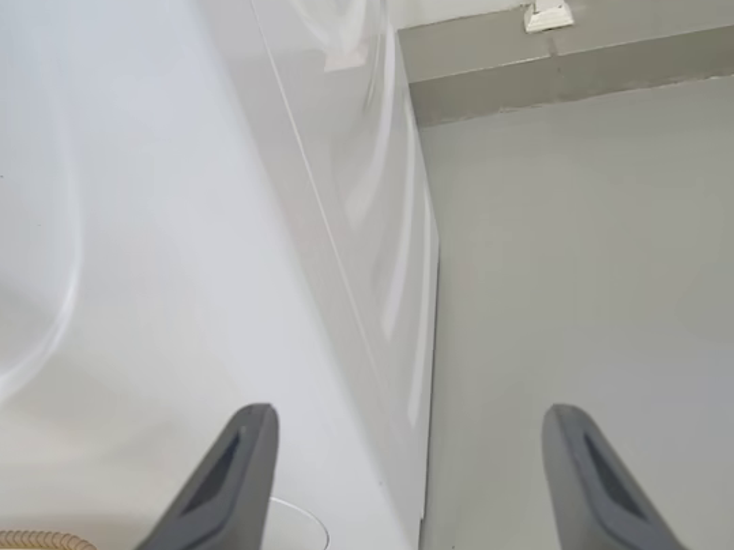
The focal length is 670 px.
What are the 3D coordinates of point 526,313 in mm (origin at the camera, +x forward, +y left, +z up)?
(626, -151, -38)

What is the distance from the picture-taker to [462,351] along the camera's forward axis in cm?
60.9

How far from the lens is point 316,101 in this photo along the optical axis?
33.4 cm

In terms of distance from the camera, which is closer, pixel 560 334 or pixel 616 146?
pixel 560 334

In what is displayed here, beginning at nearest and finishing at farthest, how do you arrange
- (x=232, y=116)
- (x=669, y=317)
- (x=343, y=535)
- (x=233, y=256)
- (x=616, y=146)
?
1. (x=232, y=116)
2. (x=233, y=256)
3. (x=343, y=535)
4. (x=669, y=317)
5. (x=616, y=146)

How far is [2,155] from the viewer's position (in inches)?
11.38

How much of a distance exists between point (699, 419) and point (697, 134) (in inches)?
16.47

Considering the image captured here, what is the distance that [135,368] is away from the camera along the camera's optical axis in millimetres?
340

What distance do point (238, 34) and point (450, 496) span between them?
14.66 inches

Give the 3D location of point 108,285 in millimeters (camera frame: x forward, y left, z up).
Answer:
(304, 116, -5)

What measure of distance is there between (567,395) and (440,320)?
0.150 metres

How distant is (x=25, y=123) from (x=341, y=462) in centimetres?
22.9

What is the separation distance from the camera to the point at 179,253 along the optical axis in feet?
0.946

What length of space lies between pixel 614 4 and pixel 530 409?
693mm

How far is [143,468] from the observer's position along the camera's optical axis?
0.397m

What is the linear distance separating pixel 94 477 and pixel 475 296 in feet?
1.277

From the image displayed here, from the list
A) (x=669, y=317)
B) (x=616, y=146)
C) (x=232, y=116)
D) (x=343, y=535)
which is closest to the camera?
(x=232, y=116)

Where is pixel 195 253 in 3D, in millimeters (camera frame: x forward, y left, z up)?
(287, 72, 8)

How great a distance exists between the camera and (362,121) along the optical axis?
42.5 cm

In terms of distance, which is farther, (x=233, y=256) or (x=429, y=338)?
(x=429, y=338)

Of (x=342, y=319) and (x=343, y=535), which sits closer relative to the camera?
(x=342, y=319)

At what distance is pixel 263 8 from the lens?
276mm

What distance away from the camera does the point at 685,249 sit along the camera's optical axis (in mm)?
636
